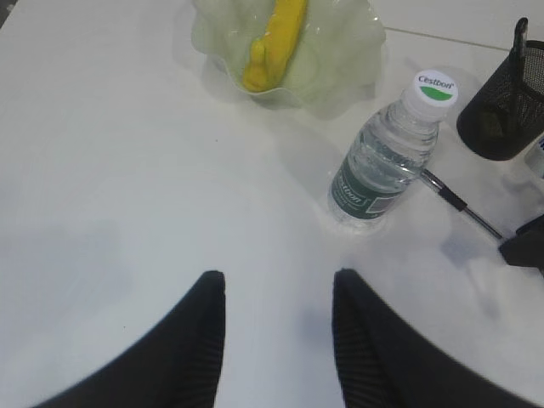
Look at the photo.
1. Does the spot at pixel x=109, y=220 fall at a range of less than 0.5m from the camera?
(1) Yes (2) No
(1) Yes
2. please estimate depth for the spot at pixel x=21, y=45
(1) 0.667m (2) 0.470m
(2) 0.470m
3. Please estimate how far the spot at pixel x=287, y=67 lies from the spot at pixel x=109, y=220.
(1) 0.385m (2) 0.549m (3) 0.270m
(3) 0.270m
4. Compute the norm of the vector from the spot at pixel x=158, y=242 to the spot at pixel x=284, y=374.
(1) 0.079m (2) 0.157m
(2) 0.157m
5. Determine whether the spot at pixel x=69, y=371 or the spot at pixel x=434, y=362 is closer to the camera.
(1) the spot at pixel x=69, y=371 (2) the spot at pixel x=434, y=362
(2) the spot at pixel x=434, y=362
